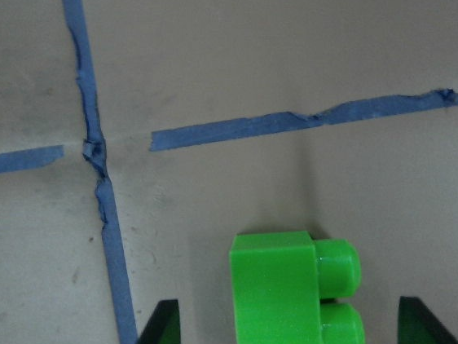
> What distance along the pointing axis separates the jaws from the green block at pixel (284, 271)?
About 0.7cm
